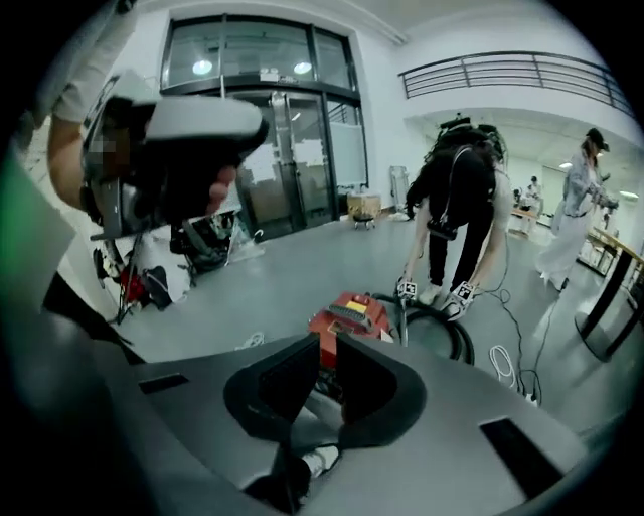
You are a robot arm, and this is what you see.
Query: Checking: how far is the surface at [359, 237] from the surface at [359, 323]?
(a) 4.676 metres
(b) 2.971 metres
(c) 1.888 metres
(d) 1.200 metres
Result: (c)
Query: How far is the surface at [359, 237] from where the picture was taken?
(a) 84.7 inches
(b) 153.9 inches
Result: (a)
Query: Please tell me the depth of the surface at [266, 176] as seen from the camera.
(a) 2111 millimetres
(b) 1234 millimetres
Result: (a)
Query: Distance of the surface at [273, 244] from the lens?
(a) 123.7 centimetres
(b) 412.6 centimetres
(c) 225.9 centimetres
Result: (c)
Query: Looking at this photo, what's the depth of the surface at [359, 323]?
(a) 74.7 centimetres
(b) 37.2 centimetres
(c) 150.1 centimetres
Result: (b)
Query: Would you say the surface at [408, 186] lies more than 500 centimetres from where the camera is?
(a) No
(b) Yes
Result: (a)
